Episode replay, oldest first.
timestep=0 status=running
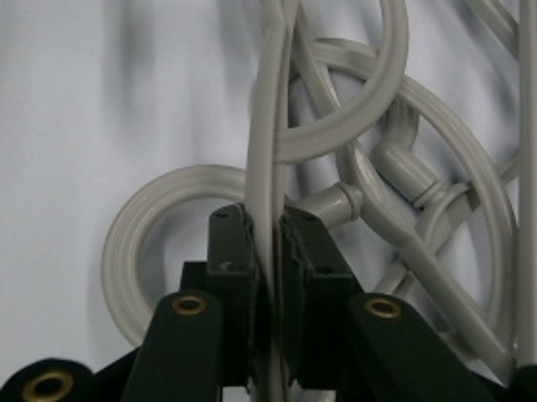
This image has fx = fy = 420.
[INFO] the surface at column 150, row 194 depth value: 11cm
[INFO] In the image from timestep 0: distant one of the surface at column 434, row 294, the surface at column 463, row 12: the surface at column 463, row 12
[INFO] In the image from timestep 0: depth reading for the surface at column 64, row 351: 12cm
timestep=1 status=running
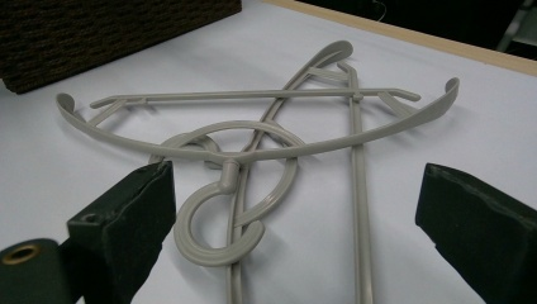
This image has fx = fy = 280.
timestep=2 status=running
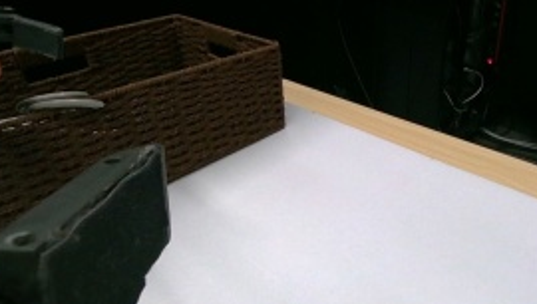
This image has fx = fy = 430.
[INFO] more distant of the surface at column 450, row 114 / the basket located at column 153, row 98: the surface at column 450, row 114
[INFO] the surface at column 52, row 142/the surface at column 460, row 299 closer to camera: the surface at column 460, row 299
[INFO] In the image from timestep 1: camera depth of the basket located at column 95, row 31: 37cm
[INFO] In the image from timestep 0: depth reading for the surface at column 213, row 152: 16cm
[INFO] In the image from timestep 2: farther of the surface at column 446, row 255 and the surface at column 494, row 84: the surface at column 494, row 84
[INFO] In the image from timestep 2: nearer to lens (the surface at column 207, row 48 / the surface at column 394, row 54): the surface at column 207, row 48
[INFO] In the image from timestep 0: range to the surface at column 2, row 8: 16cm
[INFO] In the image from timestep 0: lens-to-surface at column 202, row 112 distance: 16cm
